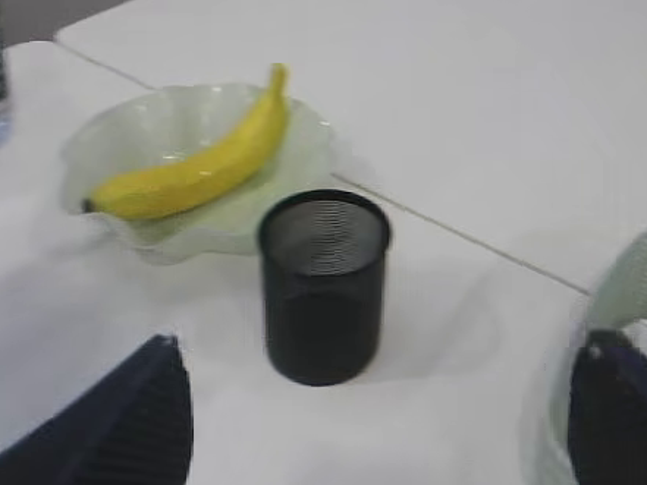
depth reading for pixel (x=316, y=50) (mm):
841
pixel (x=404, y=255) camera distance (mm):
576
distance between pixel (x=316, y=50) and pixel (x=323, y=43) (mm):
19
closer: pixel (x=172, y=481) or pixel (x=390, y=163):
pixel (x=172, y=481)
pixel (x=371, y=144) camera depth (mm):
695
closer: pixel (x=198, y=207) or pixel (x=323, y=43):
pixel (x=198, y=207)
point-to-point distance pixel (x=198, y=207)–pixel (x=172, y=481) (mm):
520
